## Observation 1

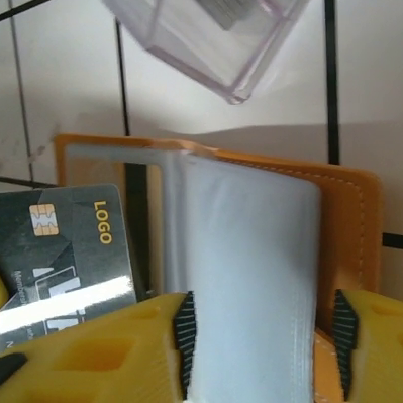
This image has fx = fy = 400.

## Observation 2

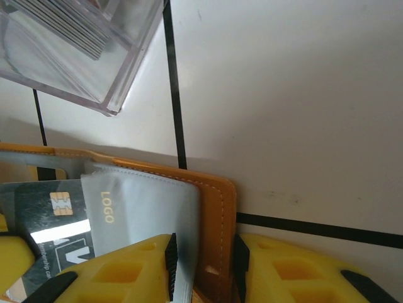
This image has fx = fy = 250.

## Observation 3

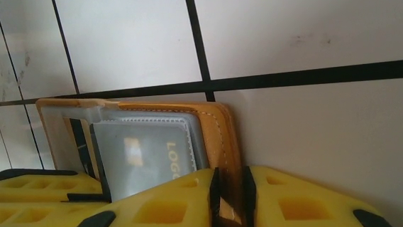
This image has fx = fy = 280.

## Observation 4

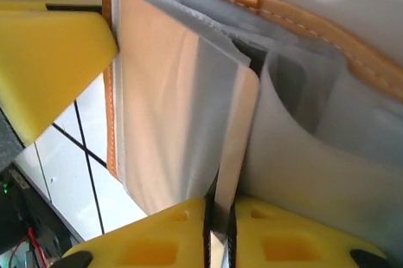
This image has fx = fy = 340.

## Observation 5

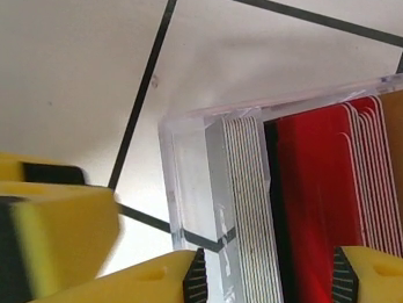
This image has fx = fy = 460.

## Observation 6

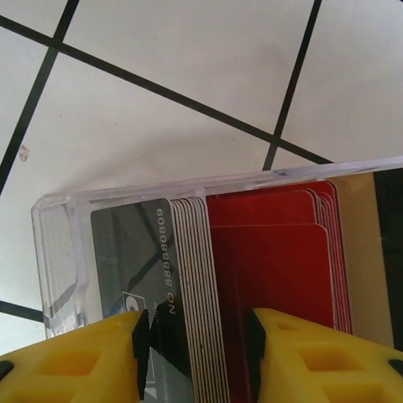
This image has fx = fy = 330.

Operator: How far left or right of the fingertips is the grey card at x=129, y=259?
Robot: 2.1 cm left
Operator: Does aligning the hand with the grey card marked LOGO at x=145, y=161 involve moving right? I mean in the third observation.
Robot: nope
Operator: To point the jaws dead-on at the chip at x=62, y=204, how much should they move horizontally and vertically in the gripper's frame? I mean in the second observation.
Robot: 6.4 cm left, 0.3 cm up
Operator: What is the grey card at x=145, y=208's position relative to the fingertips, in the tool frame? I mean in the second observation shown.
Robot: 2.5 cm left, 0.9 cm up, 1.1 cm forward
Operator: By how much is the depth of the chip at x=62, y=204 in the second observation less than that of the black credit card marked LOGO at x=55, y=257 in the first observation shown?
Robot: 2.7 cm
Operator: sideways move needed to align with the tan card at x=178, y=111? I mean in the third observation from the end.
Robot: 1.1 cm left
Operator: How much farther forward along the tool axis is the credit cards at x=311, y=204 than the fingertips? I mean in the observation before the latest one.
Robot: 3.3 cm
